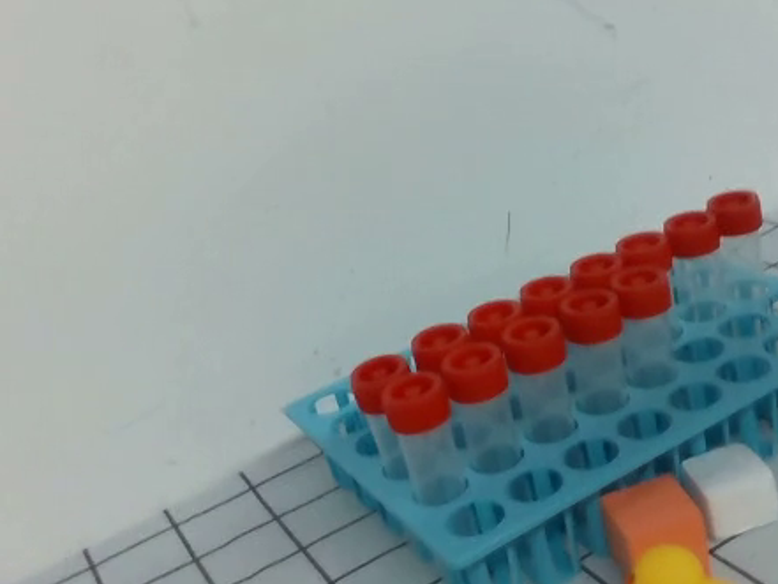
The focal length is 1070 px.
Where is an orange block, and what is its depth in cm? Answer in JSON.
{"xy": [650, 514], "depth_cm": 46.5}
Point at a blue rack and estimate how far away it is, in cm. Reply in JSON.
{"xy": [761, 381], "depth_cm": 51.8}
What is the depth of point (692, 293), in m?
0.587
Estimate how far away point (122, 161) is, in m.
0.575
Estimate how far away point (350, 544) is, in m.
0.563
